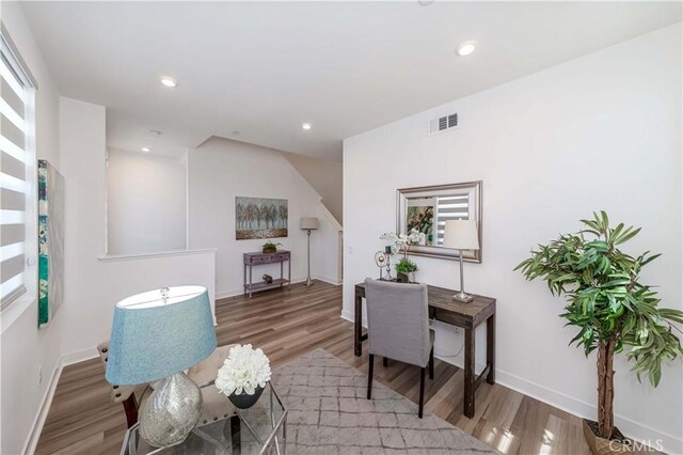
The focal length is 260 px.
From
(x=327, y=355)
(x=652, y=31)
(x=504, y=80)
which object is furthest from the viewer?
(x=327, y=355)

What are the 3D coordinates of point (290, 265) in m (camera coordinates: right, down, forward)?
(-1.12, 0.84, 5.67)

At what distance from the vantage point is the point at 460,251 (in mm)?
2301

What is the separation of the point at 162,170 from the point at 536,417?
20.9ft

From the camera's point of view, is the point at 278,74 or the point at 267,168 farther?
the point at 267,168

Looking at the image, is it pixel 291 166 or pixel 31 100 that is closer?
pixel 31 100

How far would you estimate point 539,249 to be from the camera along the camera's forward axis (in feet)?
6.89

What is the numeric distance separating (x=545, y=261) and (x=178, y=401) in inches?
89.5

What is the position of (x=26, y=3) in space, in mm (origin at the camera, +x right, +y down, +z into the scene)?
(-1781, -1262, 1447)

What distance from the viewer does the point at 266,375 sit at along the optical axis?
1262 millimetres

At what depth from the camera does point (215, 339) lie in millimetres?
1101

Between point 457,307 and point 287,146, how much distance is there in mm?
3356

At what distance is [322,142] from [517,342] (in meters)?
3.35

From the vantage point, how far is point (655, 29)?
1.64 m

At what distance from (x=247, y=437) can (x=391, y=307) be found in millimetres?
1201

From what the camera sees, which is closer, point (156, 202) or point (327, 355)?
point (327, 355)

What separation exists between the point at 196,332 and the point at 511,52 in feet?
8.57

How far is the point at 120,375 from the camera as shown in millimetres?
891

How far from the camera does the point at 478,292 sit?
2.44 meters

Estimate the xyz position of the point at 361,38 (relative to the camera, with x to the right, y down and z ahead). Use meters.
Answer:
(0.13, -1.25, 1.71)

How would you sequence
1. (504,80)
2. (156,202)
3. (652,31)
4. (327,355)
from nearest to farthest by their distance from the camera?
(652,31) < (504,80) < (327,355) < (156,202)

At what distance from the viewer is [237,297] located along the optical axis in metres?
4.80

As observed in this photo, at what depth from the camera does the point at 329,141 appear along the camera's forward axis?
12.6ft
